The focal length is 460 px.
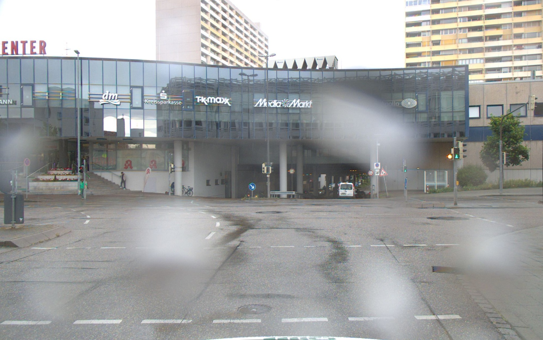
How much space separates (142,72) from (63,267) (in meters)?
38.4

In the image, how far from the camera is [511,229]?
12.0m

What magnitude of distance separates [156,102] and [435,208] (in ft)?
99.3

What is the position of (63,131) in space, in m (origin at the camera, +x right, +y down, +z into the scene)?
(-19.47, -3.11, 41.79)

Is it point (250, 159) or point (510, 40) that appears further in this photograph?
point (250, 159)

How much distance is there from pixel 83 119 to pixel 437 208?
33181mm

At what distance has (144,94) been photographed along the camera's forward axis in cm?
4308

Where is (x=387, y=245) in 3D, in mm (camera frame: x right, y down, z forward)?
(2331, 1558, 9572)

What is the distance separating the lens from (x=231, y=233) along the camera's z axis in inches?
459

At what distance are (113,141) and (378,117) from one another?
2765cm

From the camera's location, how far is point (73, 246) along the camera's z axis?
381 inches

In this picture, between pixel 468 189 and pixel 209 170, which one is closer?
pixel 468 189

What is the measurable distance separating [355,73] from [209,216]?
1334 inches

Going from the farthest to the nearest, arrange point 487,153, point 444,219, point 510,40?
point 487,153 → point 444,219 → point 510,40

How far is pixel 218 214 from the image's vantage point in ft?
60.9

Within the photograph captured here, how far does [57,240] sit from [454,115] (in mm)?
43291

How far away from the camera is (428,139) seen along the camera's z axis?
5055 cm

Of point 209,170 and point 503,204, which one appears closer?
point 503,204

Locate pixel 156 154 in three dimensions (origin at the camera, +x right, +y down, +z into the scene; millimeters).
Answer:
(-12657, -1324, 48493)

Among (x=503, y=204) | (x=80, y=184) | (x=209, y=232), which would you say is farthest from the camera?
(x=80, y=184)

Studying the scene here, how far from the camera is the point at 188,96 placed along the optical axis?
44338mm

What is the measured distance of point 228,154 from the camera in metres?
58.9

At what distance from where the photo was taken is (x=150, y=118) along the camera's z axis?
43.3 meters
